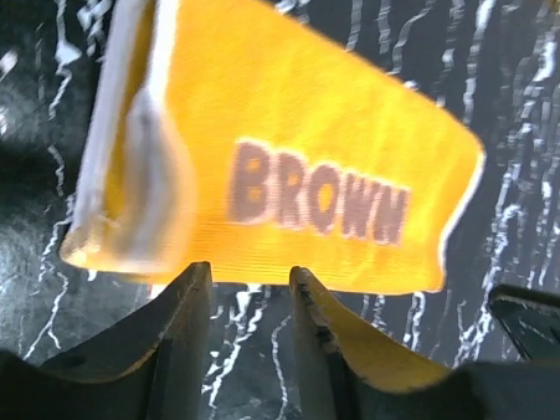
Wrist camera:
end effector to the cloth located at (252,150) axial	7.9 cm.
